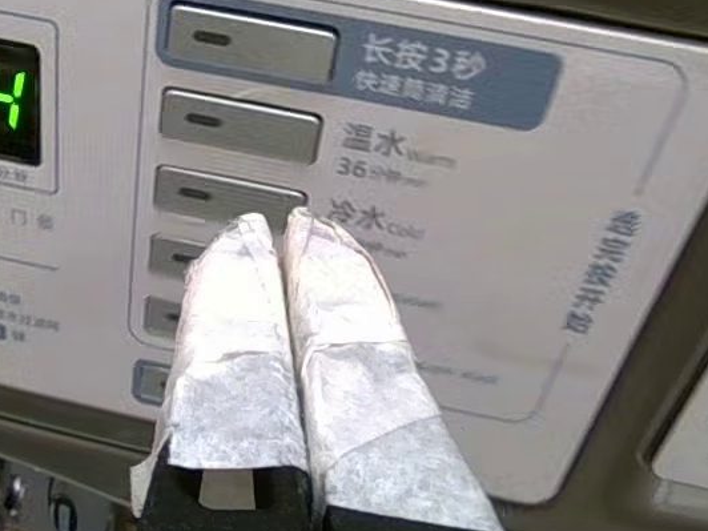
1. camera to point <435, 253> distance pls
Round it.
About 0.17 m.
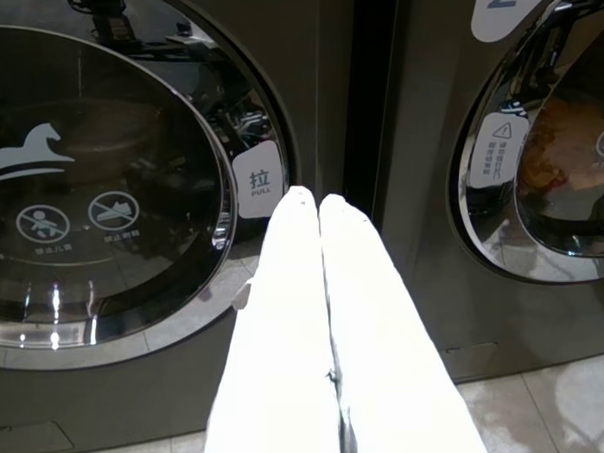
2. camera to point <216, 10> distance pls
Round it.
About 0.48 m.
